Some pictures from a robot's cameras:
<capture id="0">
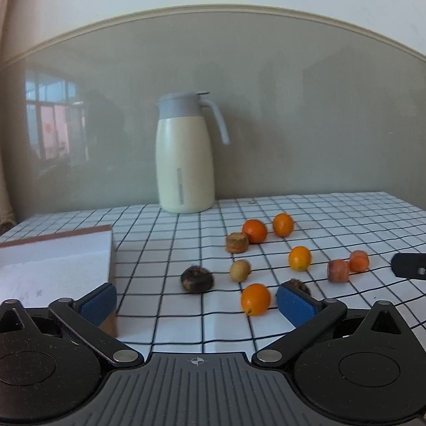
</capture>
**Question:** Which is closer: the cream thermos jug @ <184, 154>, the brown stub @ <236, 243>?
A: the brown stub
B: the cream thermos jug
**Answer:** A: the brown stub

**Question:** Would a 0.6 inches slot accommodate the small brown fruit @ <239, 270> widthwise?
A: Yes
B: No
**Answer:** B: No

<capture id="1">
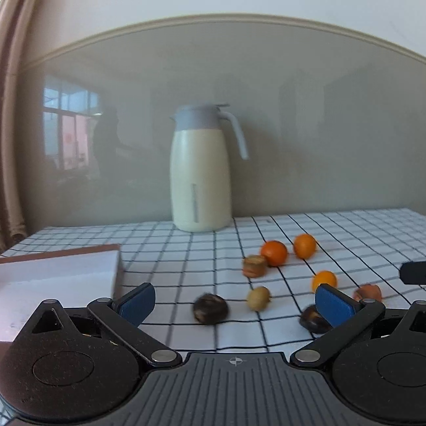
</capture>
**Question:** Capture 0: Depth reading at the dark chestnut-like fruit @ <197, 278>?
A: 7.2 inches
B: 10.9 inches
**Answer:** B: 10.9 inches

